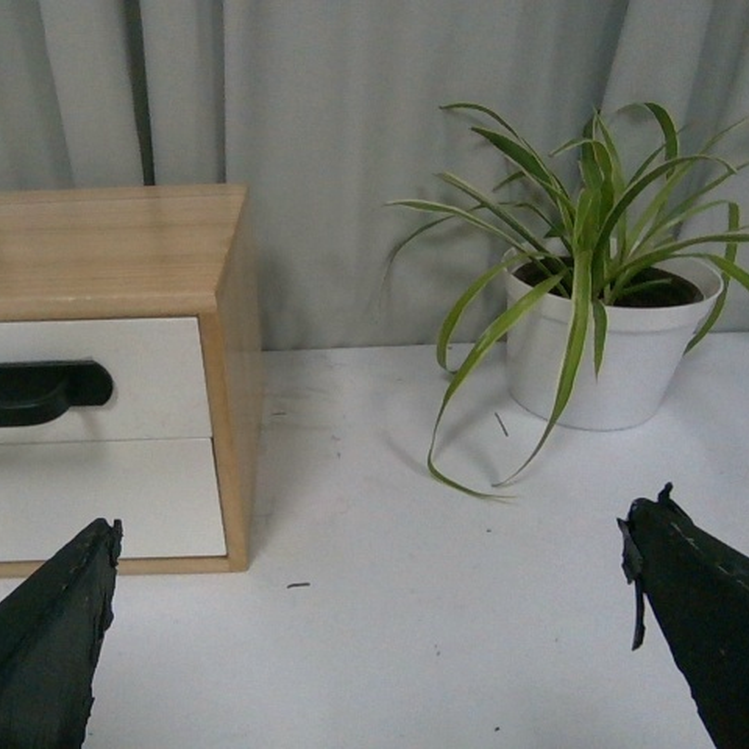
Measure how far the drawer @ (161,375) is from the gripper's fingertips. I need it in centimeters. Leave out the unit. 26.4
